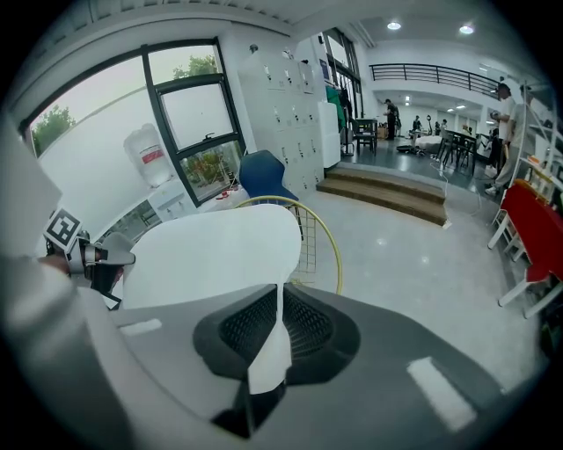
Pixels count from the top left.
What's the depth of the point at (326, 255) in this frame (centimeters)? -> around 109.4cm
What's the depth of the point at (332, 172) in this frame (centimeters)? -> around 204.8cm
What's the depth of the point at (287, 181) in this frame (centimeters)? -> around 157.6cm
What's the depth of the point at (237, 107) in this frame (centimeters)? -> around 138.3cm
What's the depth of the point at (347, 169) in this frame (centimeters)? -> around 206.6cm
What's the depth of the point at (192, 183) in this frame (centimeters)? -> around 147.1cm
